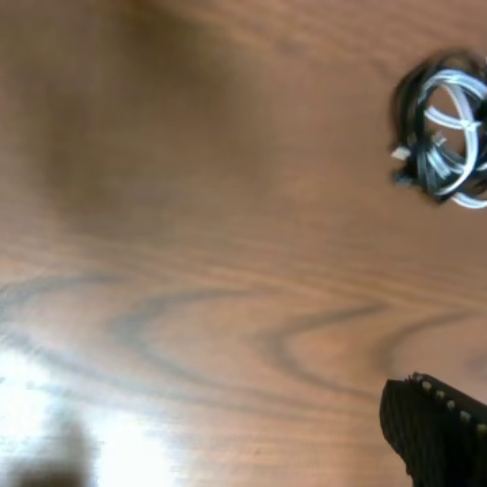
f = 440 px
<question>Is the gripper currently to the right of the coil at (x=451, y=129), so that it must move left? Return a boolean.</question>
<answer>false</answer>
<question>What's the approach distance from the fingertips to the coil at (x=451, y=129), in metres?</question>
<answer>0.297 m</answer>
